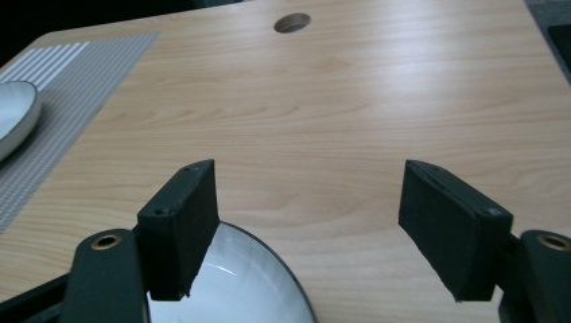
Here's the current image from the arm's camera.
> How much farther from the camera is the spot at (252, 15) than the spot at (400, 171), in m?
Relative to the camera, the spot at (252, 15) is deeper than the spot at (400, 171) by 0.209 m.
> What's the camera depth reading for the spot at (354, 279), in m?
From the viewpoint of this photo, the spot at (354, 279) is 0.178 m away.
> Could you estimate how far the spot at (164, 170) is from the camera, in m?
Looking through the camera, the spot at (164, 170) is about 0.272 m away.
